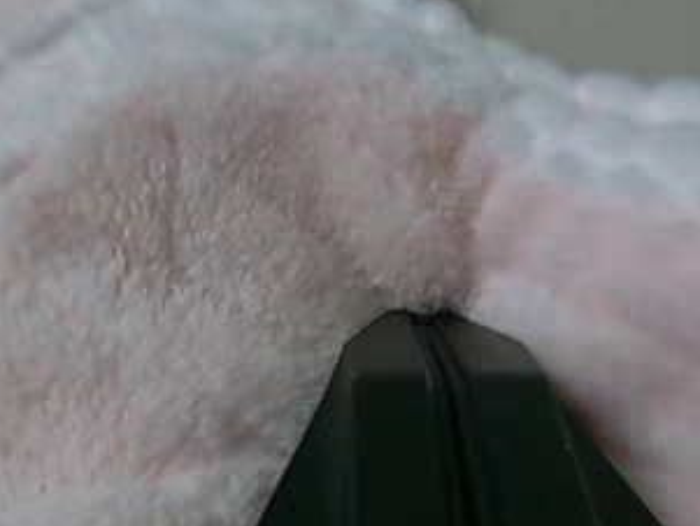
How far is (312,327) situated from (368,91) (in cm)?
2.5

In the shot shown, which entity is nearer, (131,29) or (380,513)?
(380,513)

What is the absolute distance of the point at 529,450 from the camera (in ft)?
0.229

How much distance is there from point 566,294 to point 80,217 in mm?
48

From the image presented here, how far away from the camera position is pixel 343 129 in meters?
0.094

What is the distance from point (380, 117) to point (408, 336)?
0.025m

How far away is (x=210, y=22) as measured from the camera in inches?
3.93

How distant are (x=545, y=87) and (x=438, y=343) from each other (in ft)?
0.124

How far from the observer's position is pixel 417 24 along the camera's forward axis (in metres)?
0.104

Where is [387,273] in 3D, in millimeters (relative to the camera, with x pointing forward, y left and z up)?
(92, -4, -1)

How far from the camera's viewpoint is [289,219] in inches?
3.60

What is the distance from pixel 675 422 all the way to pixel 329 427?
1.35 inches

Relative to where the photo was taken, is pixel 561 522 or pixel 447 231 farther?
pixel 447 231

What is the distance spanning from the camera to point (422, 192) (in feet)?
0.309

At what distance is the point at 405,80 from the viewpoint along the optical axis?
9.6 cm

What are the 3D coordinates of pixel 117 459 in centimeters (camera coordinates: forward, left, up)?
(7.9, 2.0, -1.7)

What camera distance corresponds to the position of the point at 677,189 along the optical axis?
9.1 cm

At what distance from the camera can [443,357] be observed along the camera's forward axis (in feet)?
0.258

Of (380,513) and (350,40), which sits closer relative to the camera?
(380,513)

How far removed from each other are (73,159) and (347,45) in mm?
31

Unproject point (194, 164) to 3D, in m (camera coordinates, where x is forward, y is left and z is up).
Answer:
(0.091, 0.016, 0.010)
